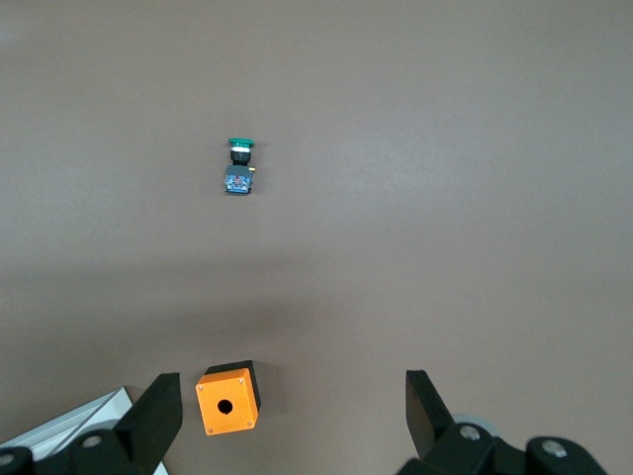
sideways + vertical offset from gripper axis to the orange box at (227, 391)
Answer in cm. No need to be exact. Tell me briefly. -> Shift 12 cm left and 20 cm down.
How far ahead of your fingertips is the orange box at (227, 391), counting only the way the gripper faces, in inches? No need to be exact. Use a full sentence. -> Depth-wise, along the approach, the orange box at (227, 391) lies in front of the fingers by 14 in.
